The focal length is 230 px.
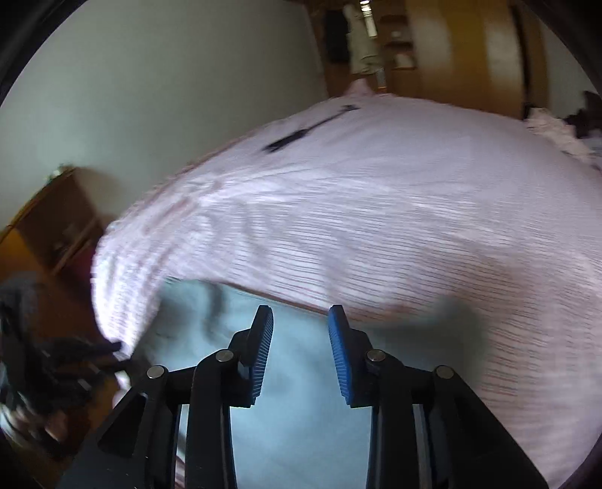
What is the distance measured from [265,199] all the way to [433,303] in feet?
1.043

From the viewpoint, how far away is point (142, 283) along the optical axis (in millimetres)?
329

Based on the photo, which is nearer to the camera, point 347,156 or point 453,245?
point 453,245

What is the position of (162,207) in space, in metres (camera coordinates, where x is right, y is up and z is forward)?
(-0.331, 0.111, 0.477)

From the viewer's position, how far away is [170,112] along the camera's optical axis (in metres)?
1.231

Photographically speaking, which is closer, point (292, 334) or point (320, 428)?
point (320, 428)

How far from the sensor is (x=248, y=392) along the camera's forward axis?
72 millimetres

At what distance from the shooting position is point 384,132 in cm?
58.8

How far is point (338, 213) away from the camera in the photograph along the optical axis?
333 millimetres

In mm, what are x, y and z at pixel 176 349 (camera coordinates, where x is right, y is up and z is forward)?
(-150, -115, 233)

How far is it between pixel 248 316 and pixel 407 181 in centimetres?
34.0

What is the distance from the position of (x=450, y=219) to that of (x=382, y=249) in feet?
0.409

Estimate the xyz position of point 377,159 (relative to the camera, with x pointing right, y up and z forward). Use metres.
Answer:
(0.165, 0.201, 0.445)

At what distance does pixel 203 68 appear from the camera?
1.286 metres

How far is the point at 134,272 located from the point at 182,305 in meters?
0.178

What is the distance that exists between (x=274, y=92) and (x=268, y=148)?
1971mm

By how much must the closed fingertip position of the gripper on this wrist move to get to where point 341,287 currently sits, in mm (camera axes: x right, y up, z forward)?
(41, 1, 105)

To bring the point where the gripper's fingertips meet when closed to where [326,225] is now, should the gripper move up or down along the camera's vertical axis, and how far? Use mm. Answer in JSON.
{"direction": "up", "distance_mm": 75}

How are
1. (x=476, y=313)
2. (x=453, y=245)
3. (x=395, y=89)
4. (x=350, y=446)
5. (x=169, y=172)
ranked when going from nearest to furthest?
1. (x=350, y=446)
2. (x=476, y=313)
3. (x=453, y=245)
4. (x=169, y=172)
5. (x=395, y=89)

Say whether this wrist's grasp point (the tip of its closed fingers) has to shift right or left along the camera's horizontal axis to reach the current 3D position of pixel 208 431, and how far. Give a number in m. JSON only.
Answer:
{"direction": "left", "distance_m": 0.026}

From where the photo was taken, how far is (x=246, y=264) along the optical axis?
0.937 ft

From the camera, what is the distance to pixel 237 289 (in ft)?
0.849

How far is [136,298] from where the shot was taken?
314 mm

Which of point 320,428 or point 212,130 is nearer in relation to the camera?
point 320,428

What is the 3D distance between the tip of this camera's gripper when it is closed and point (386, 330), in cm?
10.4

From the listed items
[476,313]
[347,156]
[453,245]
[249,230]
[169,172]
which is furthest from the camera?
[169,172]

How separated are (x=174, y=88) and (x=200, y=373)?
1.878 meters
